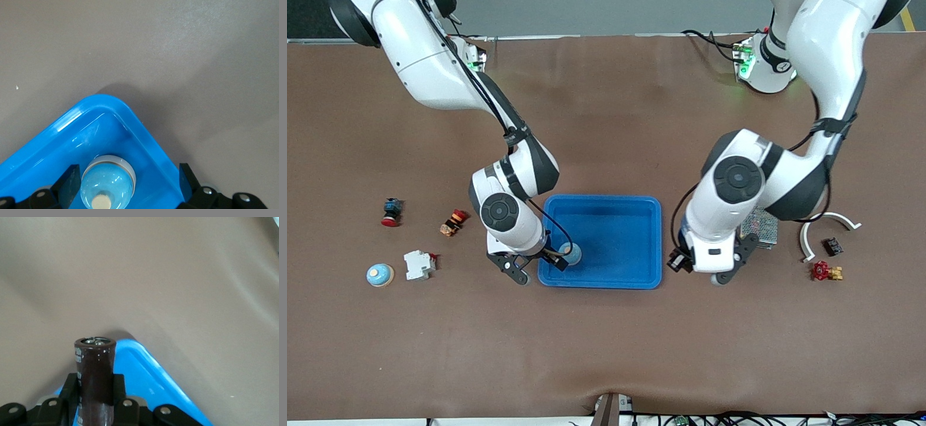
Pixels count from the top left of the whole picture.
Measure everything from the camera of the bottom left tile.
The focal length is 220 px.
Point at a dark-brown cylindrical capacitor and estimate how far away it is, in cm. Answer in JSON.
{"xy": [94, 383], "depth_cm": 14.4}
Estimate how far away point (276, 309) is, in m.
0.38
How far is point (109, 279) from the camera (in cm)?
34.9
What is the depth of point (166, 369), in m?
0.38
